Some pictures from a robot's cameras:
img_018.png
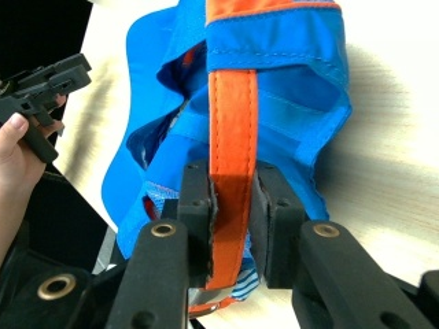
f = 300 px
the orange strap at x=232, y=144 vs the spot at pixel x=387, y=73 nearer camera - the orange strap at x=232, y=144
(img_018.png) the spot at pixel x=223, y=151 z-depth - 92 mm
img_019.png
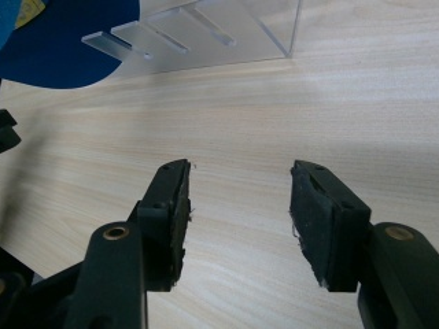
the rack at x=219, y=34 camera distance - 179 mm
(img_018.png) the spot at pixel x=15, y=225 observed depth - 399 mm
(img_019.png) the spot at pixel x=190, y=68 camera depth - 244 mm
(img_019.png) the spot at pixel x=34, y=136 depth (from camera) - 399 mm
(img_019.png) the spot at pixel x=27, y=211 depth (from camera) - 371 mm
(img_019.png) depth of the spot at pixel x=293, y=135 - 182 mm
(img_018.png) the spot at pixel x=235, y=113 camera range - 89 mm
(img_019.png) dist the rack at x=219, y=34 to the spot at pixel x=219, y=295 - 164 mm
